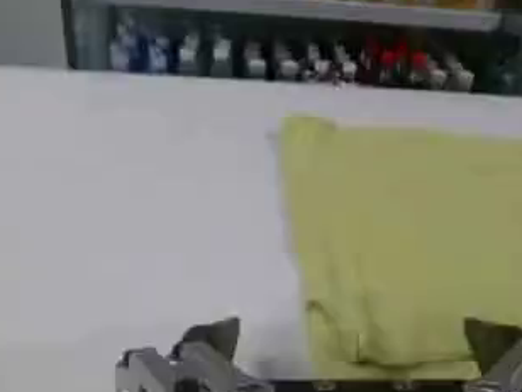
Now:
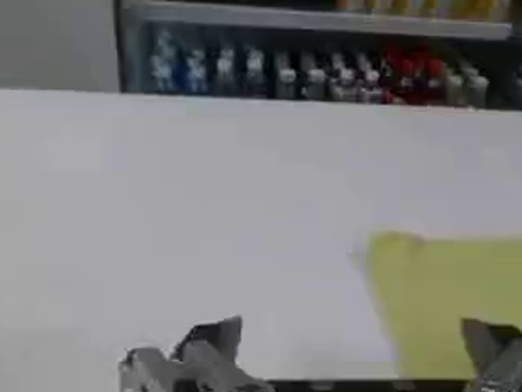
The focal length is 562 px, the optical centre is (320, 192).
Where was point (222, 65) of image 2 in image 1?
[186, 54]
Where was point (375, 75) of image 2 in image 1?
[352, 67]
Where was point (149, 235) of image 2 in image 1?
[3, 245]
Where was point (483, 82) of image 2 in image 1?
[468, 76]
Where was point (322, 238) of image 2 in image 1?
[244, 250]
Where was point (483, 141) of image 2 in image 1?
[464, 130]
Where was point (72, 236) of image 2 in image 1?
out of view
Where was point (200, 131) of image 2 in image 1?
[112, 114]
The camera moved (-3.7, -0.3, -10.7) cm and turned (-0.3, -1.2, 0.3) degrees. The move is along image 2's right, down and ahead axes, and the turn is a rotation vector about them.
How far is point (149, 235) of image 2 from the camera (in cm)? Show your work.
In image 1: (3, 245)
Lens distortion: small
With the camera's turn undone = (3, 245) rotated by (0.3, 1.2, -0.3) degrees = (19, 243)
Shift in x = 19 − 149 = -130 px
Pixels from centre = 19 − 320 = -301 px
Depth = (focal length × move right − pixels from centre × move ahead) / shift = (562 × (-3.7) − (-301) × (-10.7)) / (-130) = (-2079.4 − 3220.7) / (-130) = -5300.1 / (-130) = 40.8 cm
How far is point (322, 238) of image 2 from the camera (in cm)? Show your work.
In image 1: (244, 250)
Lens distortion: small
With the camera's turn undone = (244, 250) rotated by (0.3, 1.2, -0.3) degrees = (256, 247)
Shift in x = 256 − 322 = -66 px
Pixels from centre = 256 − 320 = -64 px
Depth = (focal length × move right − pixels from centre × move ahead) / shift = (562 × (-3.7) − (-64) × (-10.7)) / (-66) = (-2079.4 − 684.8) / (-66) = -2764.2 / (-66) = 41.9 cm
